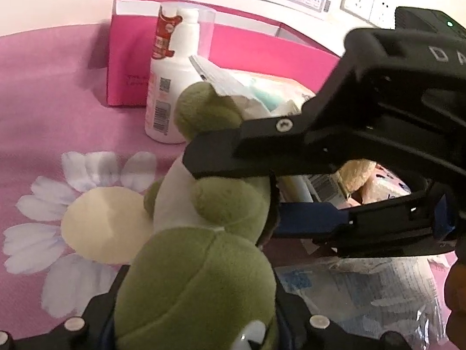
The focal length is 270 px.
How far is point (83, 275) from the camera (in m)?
0.127
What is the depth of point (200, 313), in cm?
7.2
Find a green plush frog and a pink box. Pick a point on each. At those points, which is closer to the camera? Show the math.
Green plush frog: at (195, 316), depth ≈ 7.2 cm
Pink box: at (248, 42), depth ≈ 22.8 cm
Comparison: 7.2 < 22.8
Closer: green plush frog
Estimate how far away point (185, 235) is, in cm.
8.6
